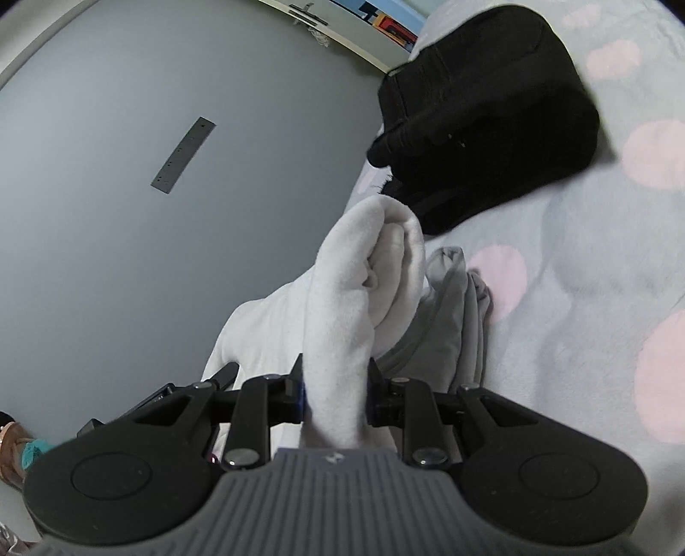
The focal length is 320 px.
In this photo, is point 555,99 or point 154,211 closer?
point 555,99

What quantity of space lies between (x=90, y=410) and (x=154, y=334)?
469 millimetres

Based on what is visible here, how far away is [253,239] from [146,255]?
45.9 cm

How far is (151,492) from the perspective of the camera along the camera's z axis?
1.69 inches

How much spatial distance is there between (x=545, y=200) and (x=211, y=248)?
4.019ft

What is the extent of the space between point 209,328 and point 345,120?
121.8 centimetres

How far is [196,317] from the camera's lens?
3.938 feet

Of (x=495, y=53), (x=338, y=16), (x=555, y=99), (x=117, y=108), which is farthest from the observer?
(x=338, y=16)

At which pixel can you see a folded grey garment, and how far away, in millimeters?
[463,317], 213 millimeters

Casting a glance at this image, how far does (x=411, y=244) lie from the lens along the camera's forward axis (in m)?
0.145

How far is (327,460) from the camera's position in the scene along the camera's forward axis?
5.8 cm

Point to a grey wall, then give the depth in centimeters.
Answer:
(129, 172), 109.8 centimeters

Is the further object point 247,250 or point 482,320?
point 247,250

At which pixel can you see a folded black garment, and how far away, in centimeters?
(493, 115), 18.9 centimeters

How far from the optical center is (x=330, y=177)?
1.478 meters

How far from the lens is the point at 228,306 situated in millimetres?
1252

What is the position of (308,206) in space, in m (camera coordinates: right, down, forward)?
(-0.129, -0.371, 1.422)

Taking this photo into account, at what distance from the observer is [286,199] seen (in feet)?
4.513

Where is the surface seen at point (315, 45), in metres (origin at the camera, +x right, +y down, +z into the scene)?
(-0.124, -1.383, 1.451)

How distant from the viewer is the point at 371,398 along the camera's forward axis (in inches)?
3.76
